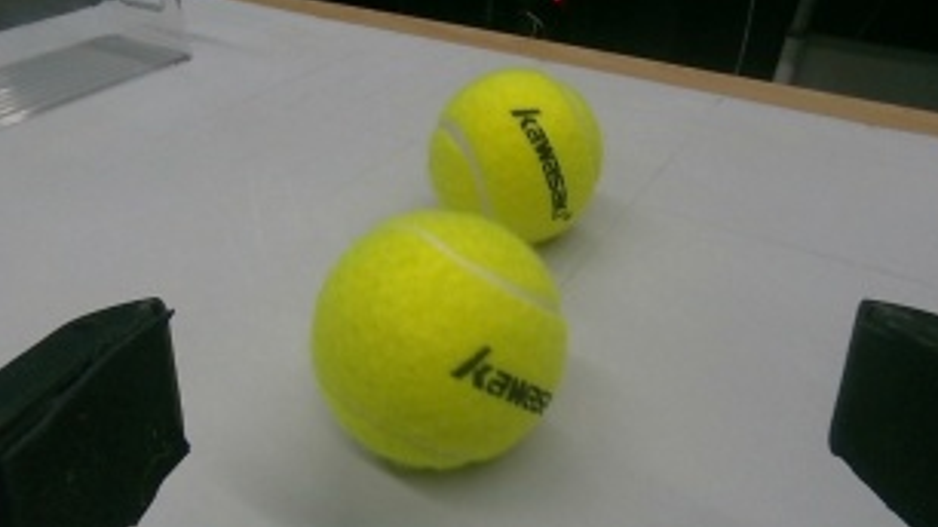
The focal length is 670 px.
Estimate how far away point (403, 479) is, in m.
0.18
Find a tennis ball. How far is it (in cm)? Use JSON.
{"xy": [439, 335], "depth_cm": 14.5}
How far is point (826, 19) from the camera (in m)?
1.40
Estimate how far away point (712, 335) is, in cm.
23.0
